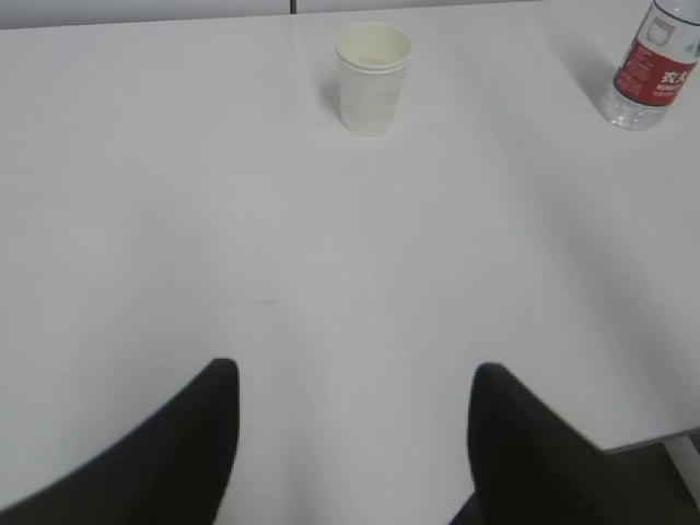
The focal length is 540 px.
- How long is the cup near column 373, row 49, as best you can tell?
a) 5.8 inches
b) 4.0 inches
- b)
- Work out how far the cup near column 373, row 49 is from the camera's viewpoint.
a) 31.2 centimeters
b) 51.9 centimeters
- b)
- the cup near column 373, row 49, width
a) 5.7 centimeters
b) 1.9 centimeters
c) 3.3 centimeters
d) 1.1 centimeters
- a)
